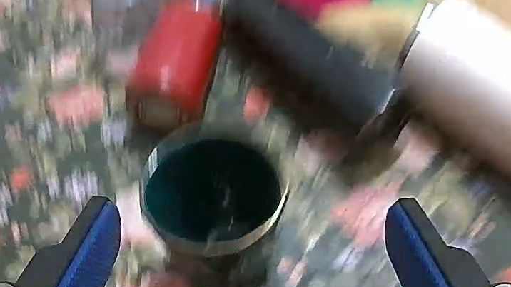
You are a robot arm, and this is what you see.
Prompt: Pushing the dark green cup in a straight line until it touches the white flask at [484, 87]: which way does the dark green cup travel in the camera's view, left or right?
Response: Right

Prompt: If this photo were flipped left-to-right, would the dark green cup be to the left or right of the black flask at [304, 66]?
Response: Right

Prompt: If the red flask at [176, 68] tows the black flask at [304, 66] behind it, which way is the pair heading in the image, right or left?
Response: Left

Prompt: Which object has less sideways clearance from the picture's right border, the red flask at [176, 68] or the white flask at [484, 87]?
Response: The white flask

